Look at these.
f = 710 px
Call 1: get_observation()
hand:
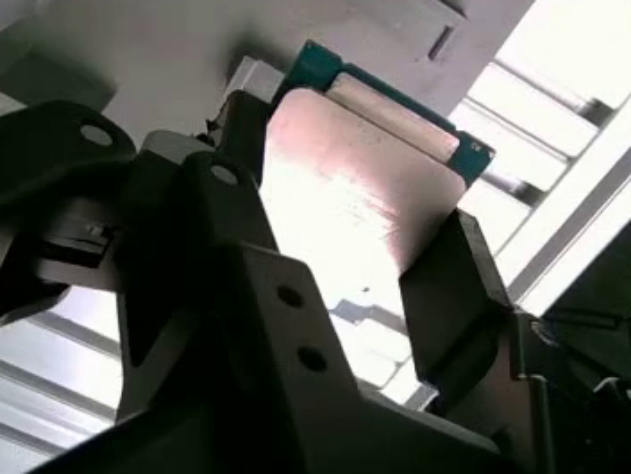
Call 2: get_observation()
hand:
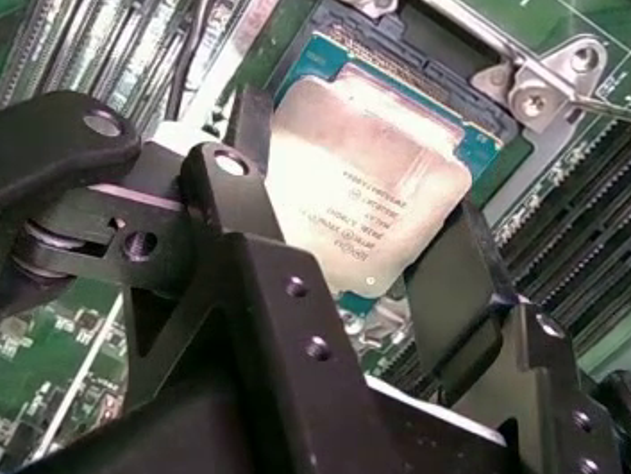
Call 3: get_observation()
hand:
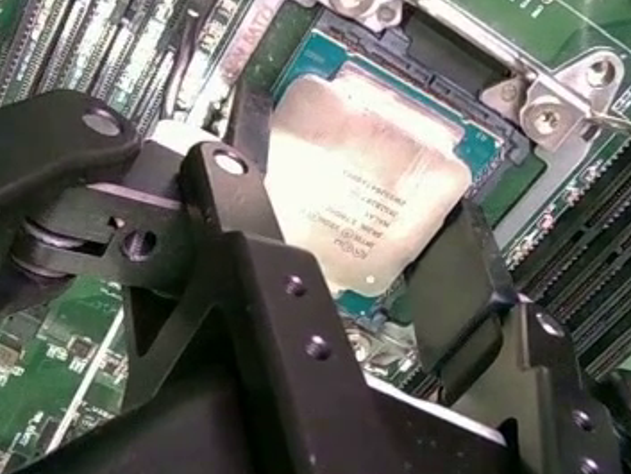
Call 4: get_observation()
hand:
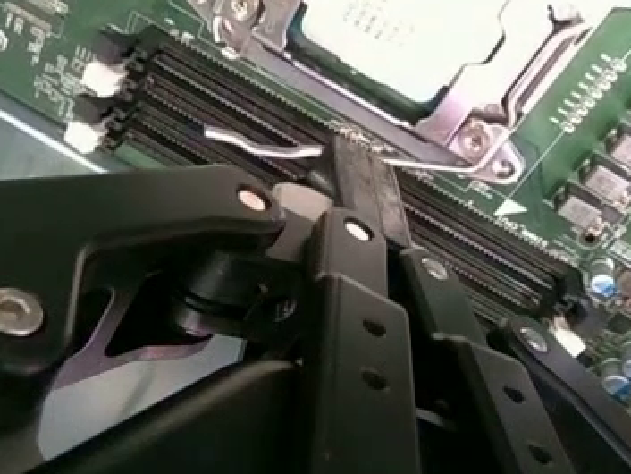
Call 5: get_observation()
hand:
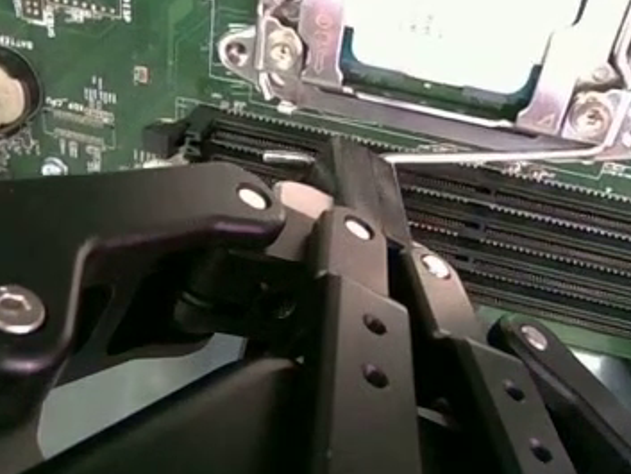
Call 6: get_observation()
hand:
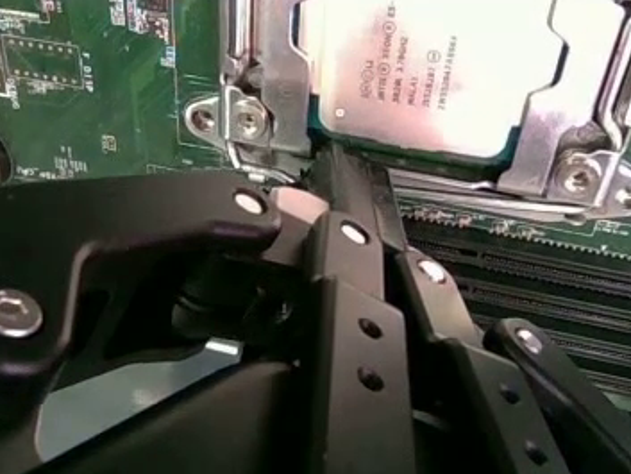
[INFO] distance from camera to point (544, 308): 170 millimeters
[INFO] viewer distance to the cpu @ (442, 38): 133 millimeters
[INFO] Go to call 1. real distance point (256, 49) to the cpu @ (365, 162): 118 millimeters
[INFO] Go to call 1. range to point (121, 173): 109 millimeters
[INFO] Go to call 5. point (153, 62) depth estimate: 178 millimeters
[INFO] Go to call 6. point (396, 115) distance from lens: 144 millimeters
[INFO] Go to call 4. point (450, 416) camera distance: 98 millimeters
